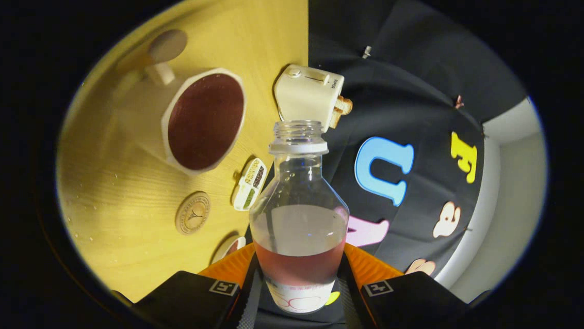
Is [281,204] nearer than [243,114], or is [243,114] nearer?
[281,204]

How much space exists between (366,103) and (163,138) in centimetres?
95.8

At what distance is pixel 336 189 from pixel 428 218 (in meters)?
0.58

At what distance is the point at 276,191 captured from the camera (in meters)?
0.09

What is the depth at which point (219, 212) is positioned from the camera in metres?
0.33

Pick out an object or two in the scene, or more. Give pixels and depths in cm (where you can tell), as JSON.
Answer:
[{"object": "round brown coaster", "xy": [192, 213], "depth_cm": 23.6}, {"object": "clear bottle", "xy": [299, 189]}, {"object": "wooden table", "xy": [124, 189]}, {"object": "white cup", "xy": [204, 120]}, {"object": "cream toaster", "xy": [307, 93], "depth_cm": 40.1}]

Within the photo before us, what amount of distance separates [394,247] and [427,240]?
0.24m

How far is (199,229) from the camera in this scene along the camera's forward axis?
0.859 ft

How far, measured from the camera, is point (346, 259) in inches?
3.93

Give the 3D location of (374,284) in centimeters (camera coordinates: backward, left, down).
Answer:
(-5.9, -4.3, 7.2)

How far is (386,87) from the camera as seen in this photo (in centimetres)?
82.7

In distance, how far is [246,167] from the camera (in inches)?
16.69

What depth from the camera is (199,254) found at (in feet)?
0.86

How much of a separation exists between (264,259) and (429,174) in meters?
0.98

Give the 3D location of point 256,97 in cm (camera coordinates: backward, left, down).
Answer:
(-37.9, 9.0, -18.9)

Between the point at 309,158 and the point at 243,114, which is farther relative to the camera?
the point at 243,114

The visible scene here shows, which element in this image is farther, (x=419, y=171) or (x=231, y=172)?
(x=419, y=171)

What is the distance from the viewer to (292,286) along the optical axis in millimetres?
86
